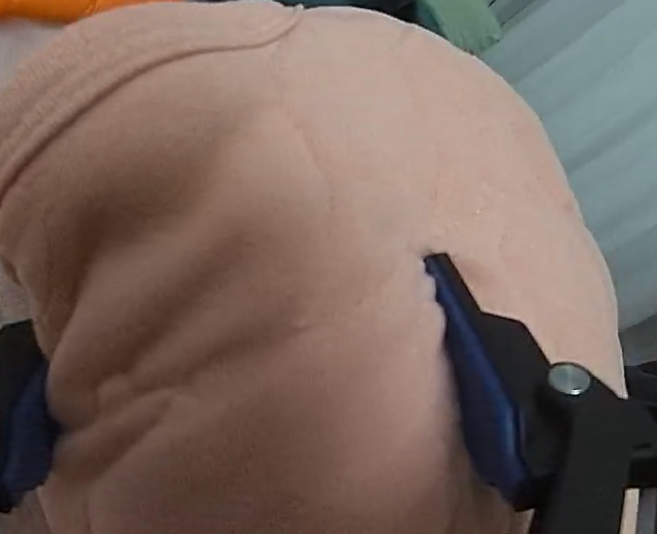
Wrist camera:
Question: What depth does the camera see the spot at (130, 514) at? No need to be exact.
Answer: 9 centimeters, roughly.

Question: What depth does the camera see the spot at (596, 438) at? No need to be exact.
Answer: 7 centimeters, roughly.

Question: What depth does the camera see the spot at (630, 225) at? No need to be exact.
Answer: 107 centimeters, roughly.

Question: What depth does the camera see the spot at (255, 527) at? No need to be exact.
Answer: 9 centimeters, roughly.

